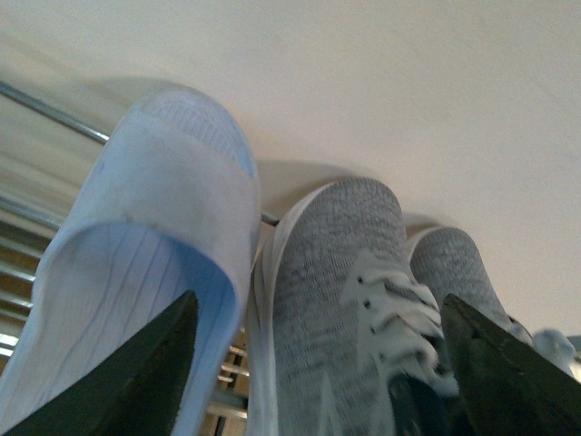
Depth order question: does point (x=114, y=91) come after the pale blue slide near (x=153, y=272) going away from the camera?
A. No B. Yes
B
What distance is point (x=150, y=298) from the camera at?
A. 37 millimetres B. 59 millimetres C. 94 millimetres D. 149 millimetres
D
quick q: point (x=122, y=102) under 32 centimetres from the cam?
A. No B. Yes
B
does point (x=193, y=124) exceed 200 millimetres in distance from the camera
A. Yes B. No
B
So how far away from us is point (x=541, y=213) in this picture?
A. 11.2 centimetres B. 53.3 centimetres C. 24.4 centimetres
C
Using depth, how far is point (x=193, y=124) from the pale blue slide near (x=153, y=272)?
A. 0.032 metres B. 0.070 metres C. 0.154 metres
B
